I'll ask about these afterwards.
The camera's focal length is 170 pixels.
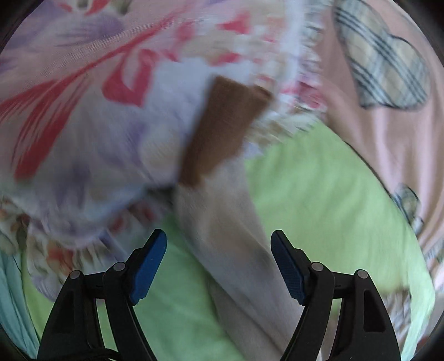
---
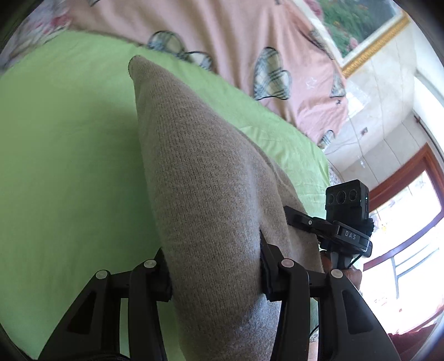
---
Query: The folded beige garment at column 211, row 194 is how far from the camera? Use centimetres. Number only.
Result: 7.8
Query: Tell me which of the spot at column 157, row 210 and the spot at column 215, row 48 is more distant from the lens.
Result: spot at column 215, row 48
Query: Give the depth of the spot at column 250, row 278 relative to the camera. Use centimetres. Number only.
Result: 7.2
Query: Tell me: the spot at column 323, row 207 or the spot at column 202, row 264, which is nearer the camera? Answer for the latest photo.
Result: spot at column 202, row 264
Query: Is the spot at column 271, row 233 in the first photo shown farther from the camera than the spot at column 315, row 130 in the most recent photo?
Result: no
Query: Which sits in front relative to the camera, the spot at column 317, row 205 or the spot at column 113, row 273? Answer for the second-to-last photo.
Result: spot at column 113, row 273
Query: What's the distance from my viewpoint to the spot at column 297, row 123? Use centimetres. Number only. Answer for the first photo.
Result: 22.0
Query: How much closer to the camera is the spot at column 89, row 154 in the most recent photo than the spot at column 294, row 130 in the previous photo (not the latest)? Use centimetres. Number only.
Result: 6.2
